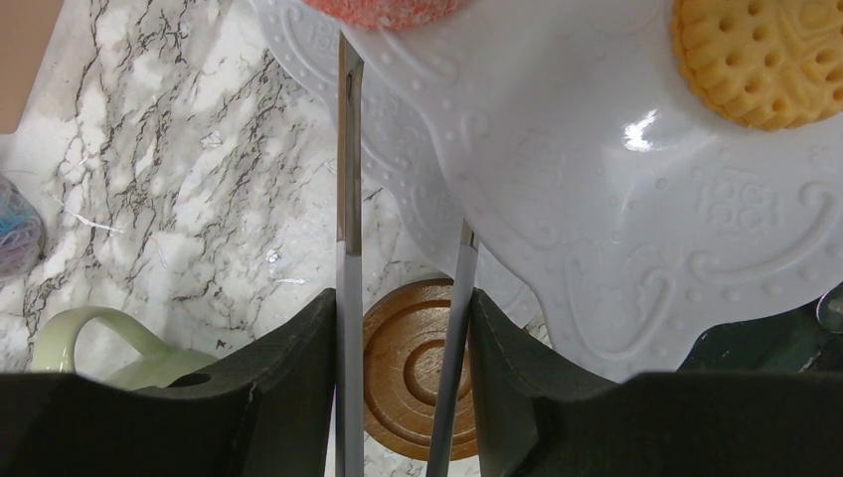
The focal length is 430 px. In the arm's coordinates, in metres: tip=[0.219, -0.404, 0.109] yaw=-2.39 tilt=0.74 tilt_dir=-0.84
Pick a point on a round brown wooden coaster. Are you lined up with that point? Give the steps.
Round brown wooden coaster: pixel (405, 325)
Spot straight below the gripper: (407, 254)
Error right in the picture ≈ -0.001 m
Error up in the picture ≈ -0.040 m
Picture right, in the arm's axes = (cos(yaw), sin(yaw)) = (cos(-2.39), sin(-2.39)) = (-0.731, -0.683)
Picture up, in the arm's axes = (-sin(yaw), cos(yaw)) = (0.683, -0.731)
Move = error right × picture right + error up × picture up = -0.001 × (-0.731, -0.683) + (-0.040) × (0.683, -0.731) = (-0.027, 0.030) m
Target = tip + move = (0.219, -0.404) + (-0.027, 0.030) = (0.192, -0.374) m
Distance to move = √((-0.027)² + 0.030²) = 0.040 m
Lined up (within 0.02 m)? 0.040 ≥ 0.02, so no
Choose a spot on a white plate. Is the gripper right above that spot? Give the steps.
White plate: pixel (657, 213)
Spot straight below the gripper: (407, 254)
Error right in the picture ≈ 0.060 m
Error up in the picture ≈ 0.032 m
Picture right, in the arm's axes = (cos(yaw), sin(yaw)) = (cos(-2.39), sin(-2.39)) = (-0.731, -0.683)
Picture up, in the arm's axes = (-sin(yaw), cos(yaw)) = (0.683, -0.731)
Move = error right × picture right + error up × picture up = 0.060 × (-0.731, -0.683) + 0.032 × (0.683, -0.731) = (-0.022, -0.064) m
Target = tip + move = (0.219, -0.404) + (-0.022, -0.064) = (0.197, -0.468) m
Distance to move = √((-0.022)² + (-0.064)²) = 0.068 m
Lined up (within 0.02 m)? 0.068 ≥ 0.02, so no
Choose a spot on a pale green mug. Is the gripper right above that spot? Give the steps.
Pale green mug: pixel (165, 363)
Spot straight below the gripper: (407, 254)
Error right in the picture ≈ -0.127 m
Error up in the picture ≈ -0.054 m
Picture right, in the arm's axes = (cos(yaw), sin(yaw)) = (cos(-2.39), sin(-2.39)) = (-0.731, -0.683)
Picture up, in the arm's axes = (-sin(yaw), cos(yaw)) = (0.683, -0.731)
Move = error right × picture right + error up × picture up = -0.127 × (-0.731, -0.683) + (-0.054) × (0.683, -0.731) = (0.056, 0.126) m
Target = tip + move = (0.219, -0.404) + (0.056, 0.126) = (0.275, -0.278) m
Distance to move = √(0.056² + 0.126²) = 0.138 m
Lined up (within 0.02 m)? 0.138 ≥ 0.02, so no
